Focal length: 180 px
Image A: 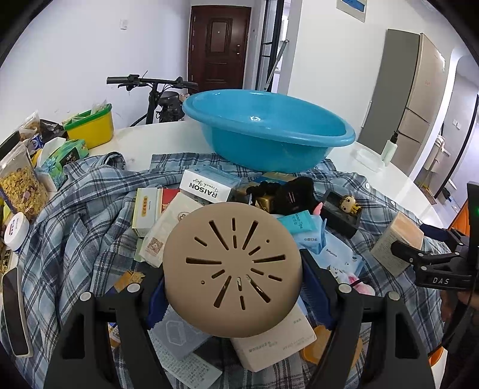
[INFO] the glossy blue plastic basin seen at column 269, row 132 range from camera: 0.204 m
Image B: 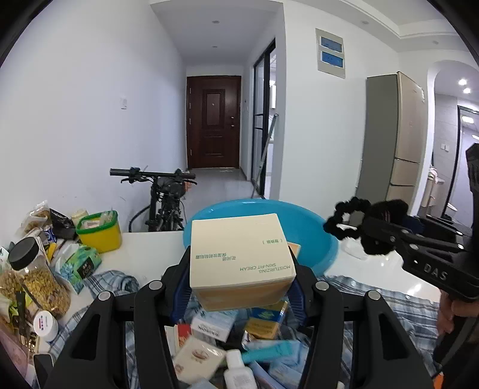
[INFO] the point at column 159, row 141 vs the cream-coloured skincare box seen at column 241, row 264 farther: the point at column 159, row 141
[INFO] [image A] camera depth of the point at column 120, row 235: 0.168 m
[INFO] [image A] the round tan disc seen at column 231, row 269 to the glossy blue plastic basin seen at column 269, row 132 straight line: 0.169 m
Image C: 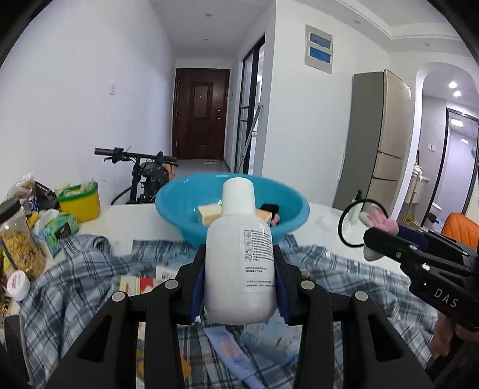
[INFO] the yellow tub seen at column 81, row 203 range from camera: 0.361 m
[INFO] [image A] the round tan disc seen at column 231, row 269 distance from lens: 0.086 m
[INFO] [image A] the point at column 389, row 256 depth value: 0.171 m
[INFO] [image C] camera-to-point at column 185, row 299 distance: 0.069 m
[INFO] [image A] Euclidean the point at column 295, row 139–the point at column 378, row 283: 0.210 m
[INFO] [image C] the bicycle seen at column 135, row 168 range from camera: 0.808 m
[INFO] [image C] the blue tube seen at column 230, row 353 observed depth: 0.168 m
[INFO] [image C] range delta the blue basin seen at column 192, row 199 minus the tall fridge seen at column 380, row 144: -0.725 m
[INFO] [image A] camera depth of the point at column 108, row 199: 0.198 m
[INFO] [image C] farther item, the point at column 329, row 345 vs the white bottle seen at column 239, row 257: the white bottle seen at column 239, row 257
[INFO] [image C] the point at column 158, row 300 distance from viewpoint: 0.063 m
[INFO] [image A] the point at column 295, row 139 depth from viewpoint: 0.204 m
